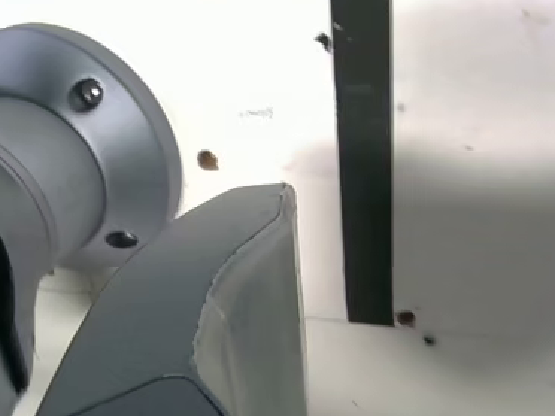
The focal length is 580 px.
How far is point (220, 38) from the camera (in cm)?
20.5
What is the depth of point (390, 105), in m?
0.201
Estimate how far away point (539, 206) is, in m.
0.205
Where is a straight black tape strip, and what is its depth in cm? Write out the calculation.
Location: (361, 124)
Endpoints: (337, 128), (392, 127)
Size in pixels = √((392 - 337)² + (128 - 127)²) = 55 px
Real size ≈ 2.0 cm
Depth = focal length × real size / size in pixels = 580 × 2.0 / 55 = 21.1 cm
